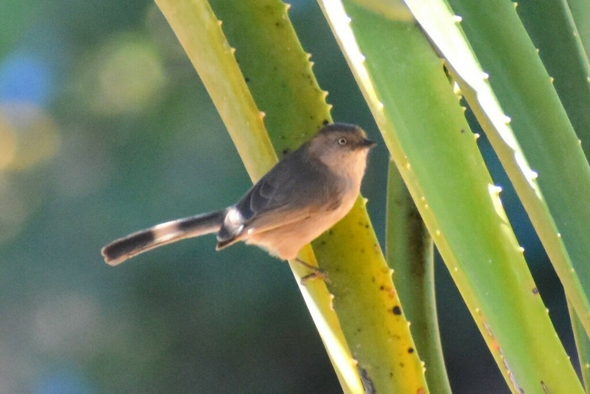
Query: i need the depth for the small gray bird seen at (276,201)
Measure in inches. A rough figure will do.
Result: Approximately 13 in
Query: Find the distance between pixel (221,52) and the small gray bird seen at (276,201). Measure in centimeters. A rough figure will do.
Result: Approximately 11 cm
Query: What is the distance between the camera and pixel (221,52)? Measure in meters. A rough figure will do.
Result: Approximately 0.23 m
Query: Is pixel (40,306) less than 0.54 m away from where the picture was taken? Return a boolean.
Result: True
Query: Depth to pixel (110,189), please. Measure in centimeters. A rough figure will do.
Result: Approximately 37 cm
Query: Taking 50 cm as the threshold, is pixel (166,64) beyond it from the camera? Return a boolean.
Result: False
